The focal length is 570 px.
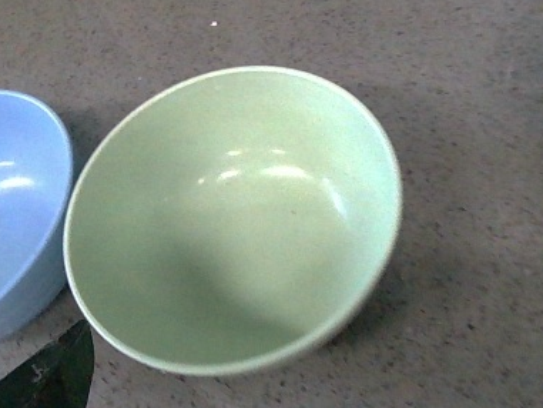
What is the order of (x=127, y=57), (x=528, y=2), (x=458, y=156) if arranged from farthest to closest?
(x=127, y=57)
(x=528, y=2)
(x=458, y=156)

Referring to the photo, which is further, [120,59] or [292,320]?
[120,59]

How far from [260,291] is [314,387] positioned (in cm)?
5.0

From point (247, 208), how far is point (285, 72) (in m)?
0.070

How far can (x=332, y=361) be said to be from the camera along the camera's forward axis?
235 mm

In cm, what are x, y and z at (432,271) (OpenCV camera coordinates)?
(6.9, 2.9, 24.4)

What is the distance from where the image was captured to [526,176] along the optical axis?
25.7 cm

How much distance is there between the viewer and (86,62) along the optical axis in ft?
1.199

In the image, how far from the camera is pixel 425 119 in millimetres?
284

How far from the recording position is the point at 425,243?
251 millimetres

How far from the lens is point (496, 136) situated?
270mm

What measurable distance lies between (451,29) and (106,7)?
22.9 centimetres

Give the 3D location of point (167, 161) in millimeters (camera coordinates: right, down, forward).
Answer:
(-49, -20, 265)

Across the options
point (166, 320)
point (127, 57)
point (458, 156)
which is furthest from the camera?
point (127, 57)

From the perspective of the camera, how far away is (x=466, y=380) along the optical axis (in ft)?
0.719

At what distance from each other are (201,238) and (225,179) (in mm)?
31

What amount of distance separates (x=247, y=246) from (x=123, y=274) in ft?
0.198

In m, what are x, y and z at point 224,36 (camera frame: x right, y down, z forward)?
(-0.029, -0.102, 0.348)

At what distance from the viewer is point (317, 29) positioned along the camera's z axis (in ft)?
1.093

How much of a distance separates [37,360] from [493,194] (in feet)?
0.719

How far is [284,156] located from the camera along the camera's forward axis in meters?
0.272

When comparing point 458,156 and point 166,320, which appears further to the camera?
point 458,156

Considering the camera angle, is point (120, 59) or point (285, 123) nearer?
point (285, 123)
